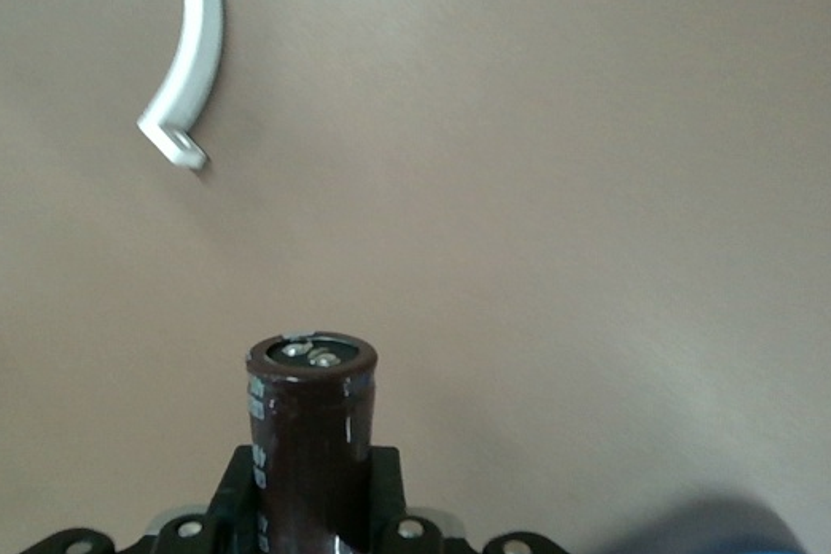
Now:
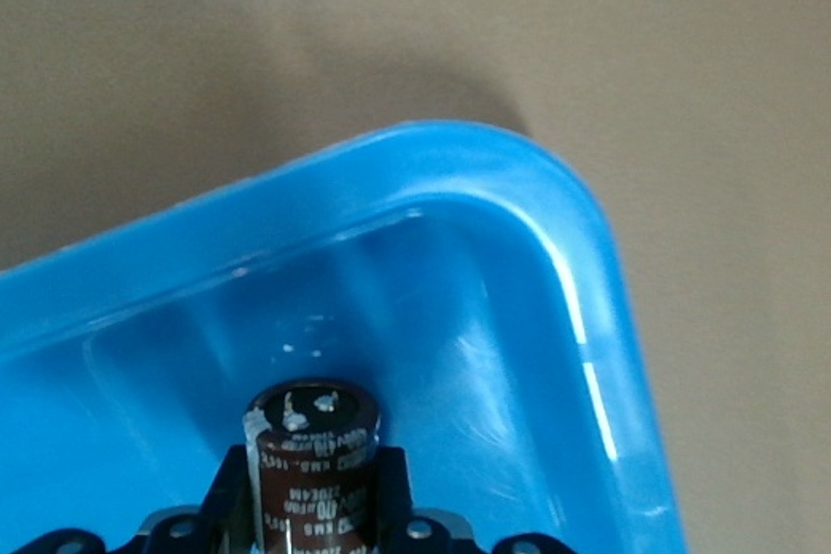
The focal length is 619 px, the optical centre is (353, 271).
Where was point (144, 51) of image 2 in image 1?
[592, 519]
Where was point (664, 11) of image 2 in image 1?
[830, 460]
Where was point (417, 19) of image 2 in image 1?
[712, 485]
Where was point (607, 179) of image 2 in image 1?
[828, 532]
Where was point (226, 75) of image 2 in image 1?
[630, 521]
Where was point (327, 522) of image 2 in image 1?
moved
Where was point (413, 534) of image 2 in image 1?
on the gripper
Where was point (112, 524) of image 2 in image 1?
out of view
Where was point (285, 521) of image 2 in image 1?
moved
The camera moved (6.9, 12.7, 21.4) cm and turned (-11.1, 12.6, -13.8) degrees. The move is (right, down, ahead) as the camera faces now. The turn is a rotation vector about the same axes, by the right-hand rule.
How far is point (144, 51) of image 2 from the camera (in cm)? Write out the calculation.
In image 1: (592, 519)
Lens distortion: small
Corrected for the turn = (592, 519) rotated by (11.1, -12.6, 13.8) degrees = (393, 409)
Shift in y = 409 - 51 = 358 px
Pixels from centre = 409 - 271 = 138 px
Depth = (focal length * move down - pixels from centre * move ahead) / shift = (619 * 12.7 - 138 * 21.4) / 358 = (7861.3 - 2953.2) / 358 = 4908.1 / 358 = 13.7 cm
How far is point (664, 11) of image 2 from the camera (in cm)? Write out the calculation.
In image 1: (830, 460)
Lens distortion: small
Corrected for the turn = (830, 460) rotated by (11.1, -12.6, 13.8) degrees = (592, 396)
Shift in y = 396 - 11 = 385 px
Pixels from centre = 396 - 271 = 125 px
Depth = (focal length * move down - pixels from centre * move ahead) / shift = (619 * 12.7 - 125 * 21.4) / 385 = (7861.3 - 2675) / 385 = 5186.3 / 385 = 13.5 cm
